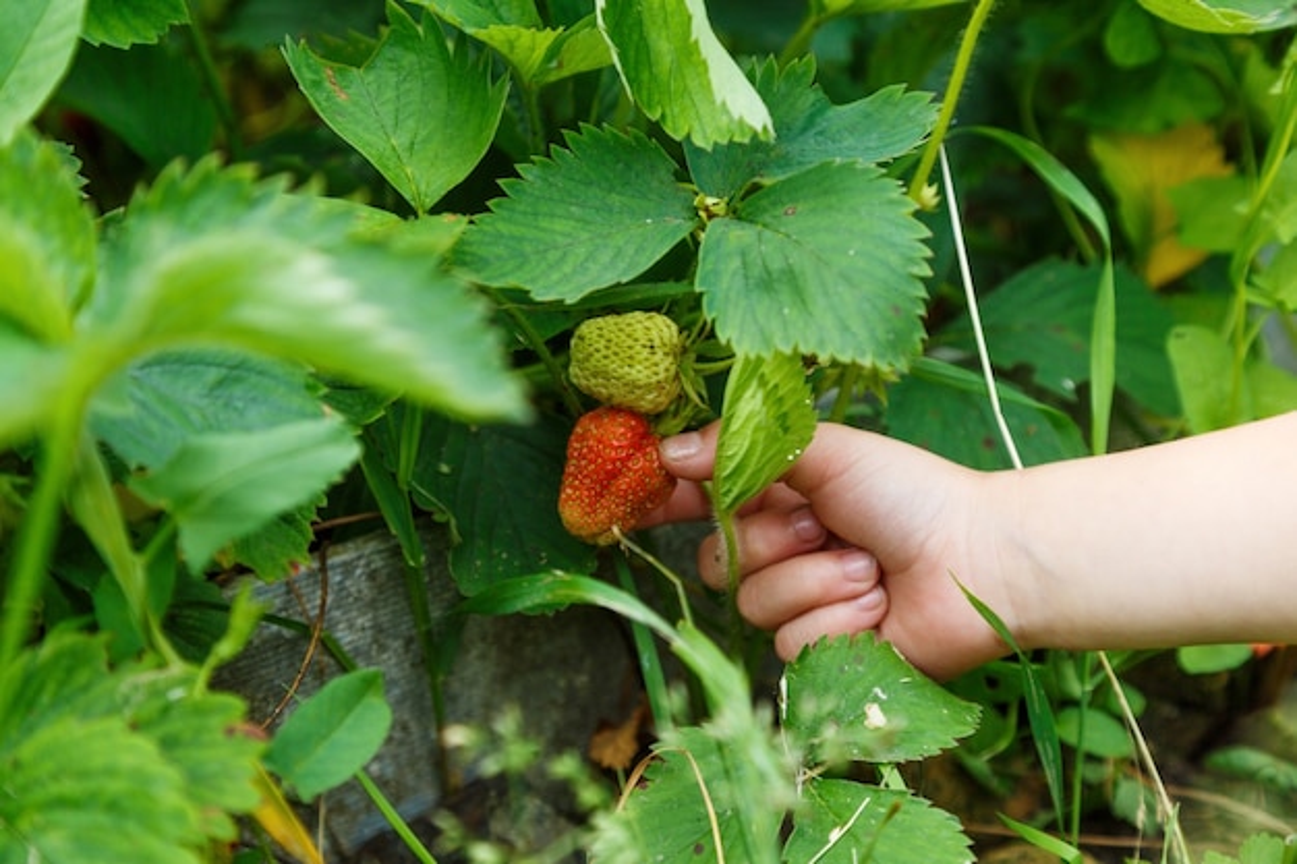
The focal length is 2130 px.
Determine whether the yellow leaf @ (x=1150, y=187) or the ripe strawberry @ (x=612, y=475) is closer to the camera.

ripe strawberry

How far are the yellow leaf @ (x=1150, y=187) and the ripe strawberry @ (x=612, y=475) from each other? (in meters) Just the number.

0.28

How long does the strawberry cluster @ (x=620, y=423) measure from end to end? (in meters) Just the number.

0.06

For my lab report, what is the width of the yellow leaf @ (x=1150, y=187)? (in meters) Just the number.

0.05

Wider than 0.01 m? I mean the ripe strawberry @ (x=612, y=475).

yes

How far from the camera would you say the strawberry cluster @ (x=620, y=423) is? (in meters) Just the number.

0.50

